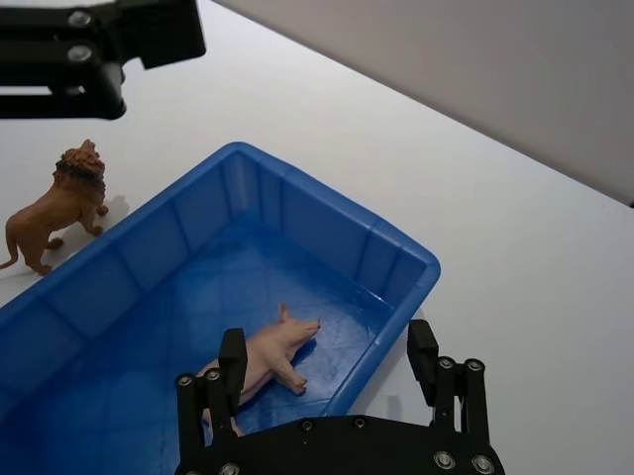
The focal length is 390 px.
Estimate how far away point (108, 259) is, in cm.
24.2
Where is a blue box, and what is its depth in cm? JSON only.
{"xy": [327, 198], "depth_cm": 26.8}
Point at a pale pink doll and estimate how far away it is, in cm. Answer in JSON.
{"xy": [264, 357], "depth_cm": 24.1}
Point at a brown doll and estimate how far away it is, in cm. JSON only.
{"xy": [59, 203], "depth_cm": 28.1}
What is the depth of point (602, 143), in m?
0.371
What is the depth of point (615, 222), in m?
0.366
